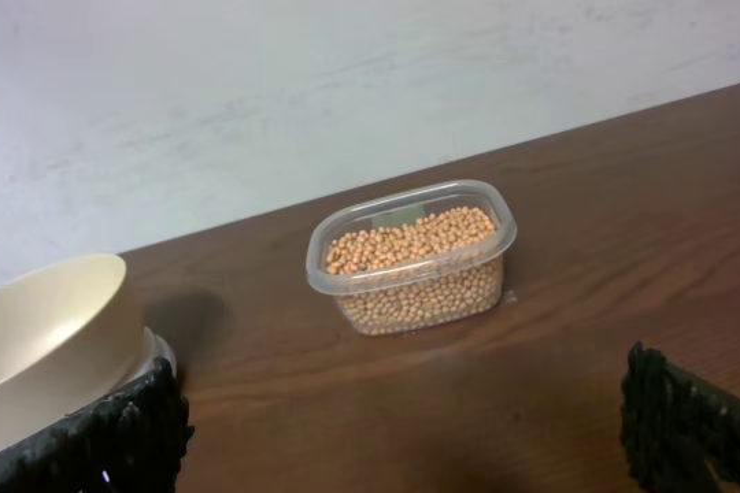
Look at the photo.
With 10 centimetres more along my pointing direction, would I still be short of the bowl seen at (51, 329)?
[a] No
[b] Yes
b
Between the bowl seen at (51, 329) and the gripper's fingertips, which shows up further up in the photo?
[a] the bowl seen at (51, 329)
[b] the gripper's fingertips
a
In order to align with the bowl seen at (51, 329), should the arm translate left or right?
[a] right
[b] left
b
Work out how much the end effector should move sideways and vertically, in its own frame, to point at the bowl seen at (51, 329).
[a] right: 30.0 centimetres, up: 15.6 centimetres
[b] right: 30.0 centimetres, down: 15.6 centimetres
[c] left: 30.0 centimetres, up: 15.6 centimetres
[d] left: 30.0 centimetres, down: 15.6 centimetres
d
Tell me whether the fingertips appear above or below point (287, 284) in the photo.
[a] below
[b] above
a
